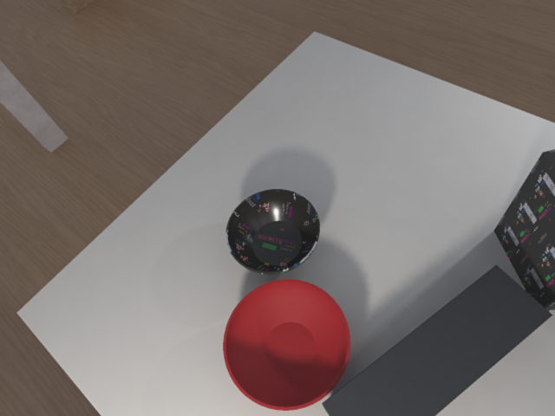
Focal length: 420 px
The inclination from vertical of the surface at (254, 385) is 43 degrees.
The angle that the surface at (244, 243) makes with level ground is 48 degrees.
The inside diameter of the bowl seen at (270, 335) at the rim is 5.3 inches.
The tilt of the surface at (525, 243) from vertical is 0 degrees.
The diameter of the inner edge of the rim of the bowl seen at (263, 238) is 4.6 inches.
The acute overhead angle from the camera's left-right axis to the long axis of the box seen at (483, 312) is 34 degrees.
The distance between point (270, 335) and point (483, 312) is 9.3 inches.
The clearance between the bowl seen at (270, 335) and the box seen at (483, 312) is 0.2 inches.
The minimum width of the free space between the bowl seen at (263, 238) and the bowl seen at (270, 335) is 0.3 inches.
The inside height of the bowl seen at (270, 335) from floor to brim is 1.6 inches.
